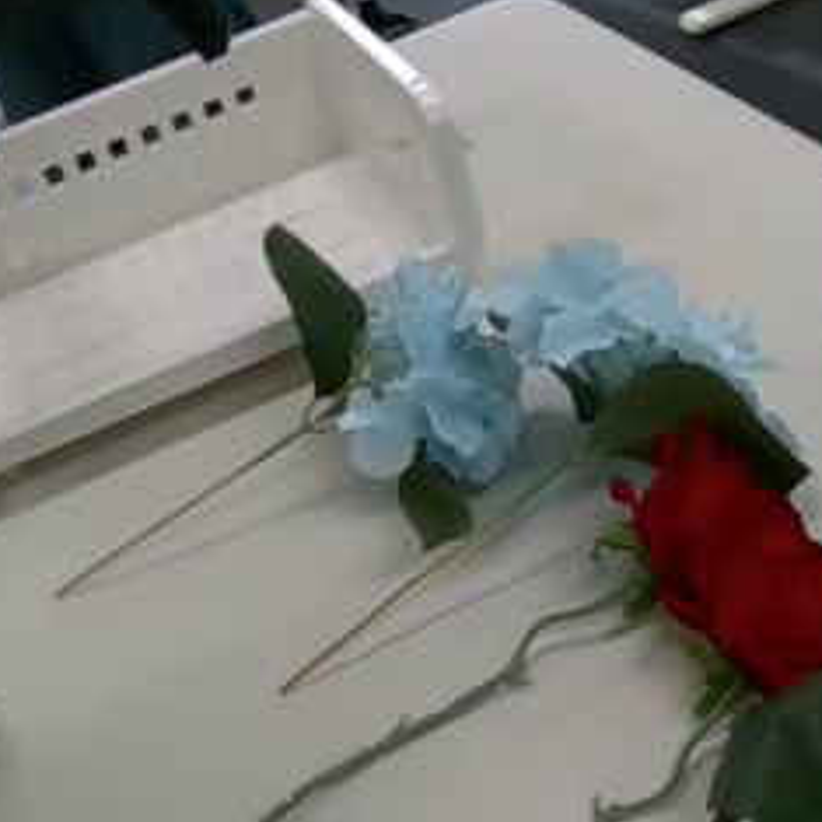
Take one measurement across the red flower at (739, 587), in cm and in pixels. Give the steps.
Physical size ≈ 6.3 cm
Opposite edges: (701, 631), (800, 518)
Size in pixels = sqrt((800 - 701)^2 + (631 - 518)^2) = 150 px
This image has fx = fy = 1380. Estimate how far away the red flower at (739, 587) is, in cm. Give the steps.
Depth = focal length * physical size / size in pixels = 1380 * 6.3 / 150 = 58.0 cm
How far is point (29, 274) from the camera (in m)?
1.012
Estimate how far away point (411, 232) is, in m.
0.939
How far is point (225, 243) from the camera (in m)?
0.986
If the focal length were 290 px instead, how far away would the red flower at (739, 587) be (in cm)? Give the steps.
Depth = focal length * physical size / size in pixels = 290 * 6.3 / 150 = 12.2 cm
